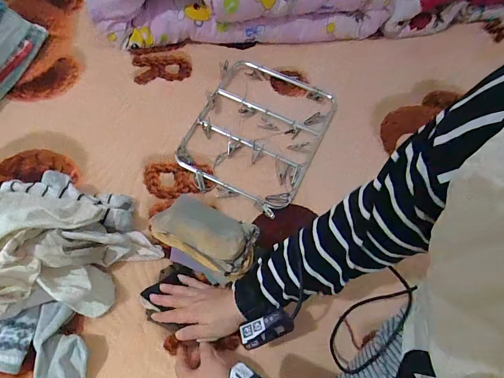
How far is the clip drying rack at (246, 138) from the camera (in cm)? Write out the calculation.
Endpoints: (280, 70), (219, 197)
True size: about 30.5 cm
Size in pixels = sqrt((280 - 219)^2 + (197 - 70)^2) = 141 px
Focal length: about 340 px
Distance = focal length * true size / size in pixels = 340 * 30.5 / 141 = 73.5 cm
